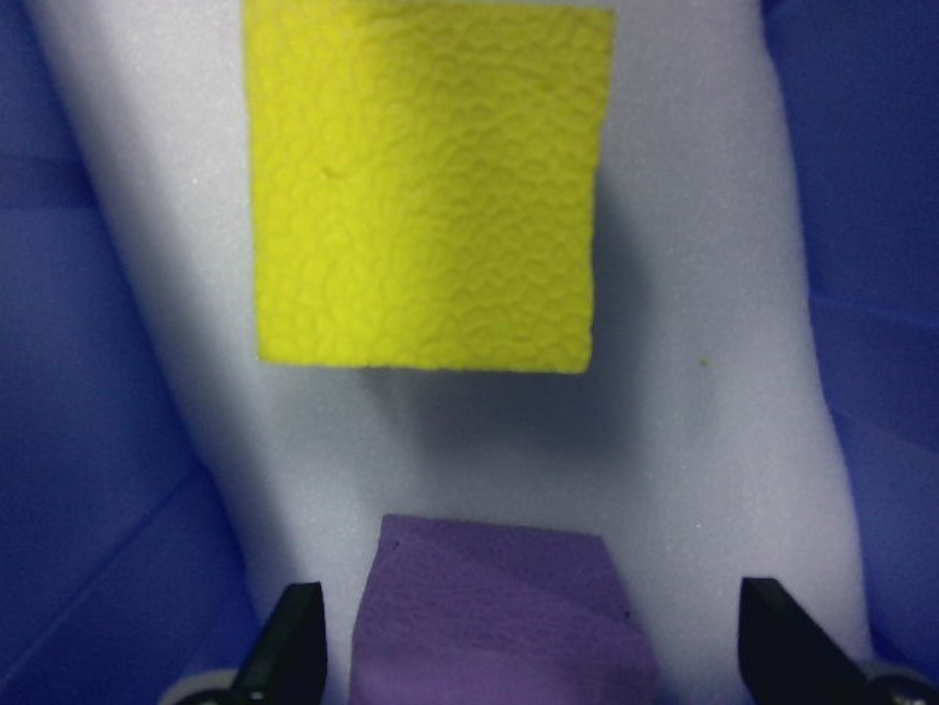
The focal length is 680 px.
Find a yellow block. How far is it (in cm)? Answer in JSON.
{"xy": [427, 193], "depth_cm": 11.5}
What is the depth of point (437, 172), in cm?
11.5
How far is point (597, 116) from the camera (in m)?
0.11
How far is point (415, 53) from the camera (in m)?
0.11
